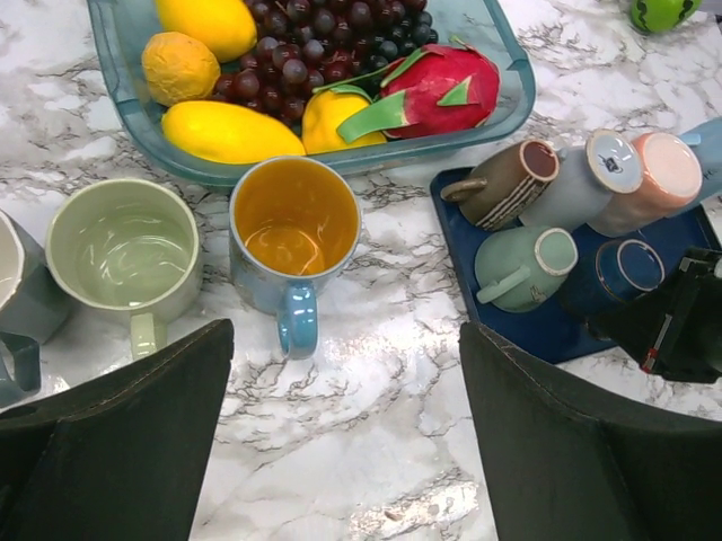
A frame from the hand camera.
Is the green mug at [522, 264] too wide to be grasped by fingers that can open only to 34 millimeters? Reply YES or NO.
=> YES
Determine whether the green mug at [522, 264] must move left or right to become horizontally centred in the image.
=> Left
